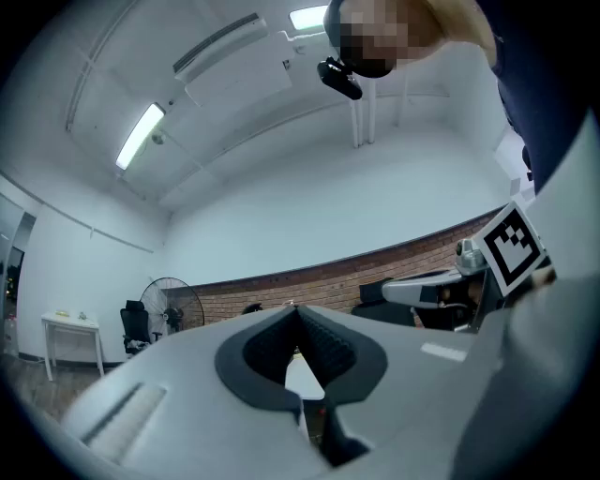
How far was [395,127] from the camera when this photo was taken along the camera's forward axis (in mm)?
1617

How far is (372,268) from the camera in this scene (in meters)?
1.236

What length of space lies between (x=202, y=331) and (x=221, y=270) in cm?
180.7

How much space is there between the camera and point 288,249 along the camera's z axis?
1.435 meters

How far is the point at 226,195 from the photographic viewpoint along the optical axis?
2.085 metres

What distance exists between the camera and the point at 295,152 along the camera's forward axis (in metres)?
1.949

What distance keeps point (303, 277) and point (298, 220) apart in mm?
608

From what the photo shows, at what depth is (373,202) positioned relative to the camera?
133.6 cm

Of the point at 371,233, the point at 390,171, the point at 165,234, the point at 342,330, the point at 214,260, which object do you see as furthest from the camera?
the point at 165,234

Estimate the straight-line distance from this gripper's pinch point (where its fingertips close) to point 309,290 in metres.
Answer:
1.325

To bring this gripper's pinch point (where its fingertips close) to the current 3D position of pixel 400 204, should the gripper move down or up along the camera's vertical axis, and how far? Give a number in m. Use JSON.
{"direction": "up", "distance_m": 0.394}

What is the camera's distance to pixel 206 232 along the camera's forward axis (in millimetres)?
1943

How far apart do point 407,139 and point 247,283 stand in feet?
9.635

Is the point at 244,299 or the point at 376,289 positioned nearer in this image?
the point at 376,289

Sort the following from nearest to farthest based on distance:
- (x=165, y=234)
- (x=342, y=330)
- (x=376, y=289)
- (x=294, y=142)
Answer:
(x=342, y=330) → (x=376, y=289) → (x=294, y=142) → (x=165, y=234)

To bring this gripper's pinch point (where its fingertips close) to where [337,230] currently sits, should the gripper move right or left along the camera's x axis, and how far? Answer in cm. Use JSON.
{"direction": "right", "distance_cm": 39.7}

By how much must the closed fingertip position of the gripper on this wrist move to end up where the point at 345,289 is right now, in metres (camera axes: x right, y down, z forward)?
(0.452, 0.430, 1.139)

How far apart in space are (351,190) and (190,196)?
9.276 feet

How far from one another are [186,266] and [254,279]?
49.95 inches

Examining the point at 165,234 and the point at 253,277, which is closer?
the point at 253,277

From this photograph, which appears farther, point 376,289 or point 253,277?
point 253,277

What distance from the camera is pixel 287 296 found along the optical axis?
4.554 feet

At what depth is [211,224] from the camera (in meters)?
1.960

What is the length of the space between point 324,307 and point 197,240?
6.721ft

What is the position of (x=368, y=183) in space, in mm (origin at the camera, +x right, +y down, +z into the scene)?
(811, -616, 1426)

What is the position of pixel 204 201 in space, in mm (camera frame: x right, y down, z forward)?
(-1652, -668, 2249)

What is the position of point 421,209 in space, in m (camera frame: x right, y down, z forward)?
(1.267, -0.290, 1.146)
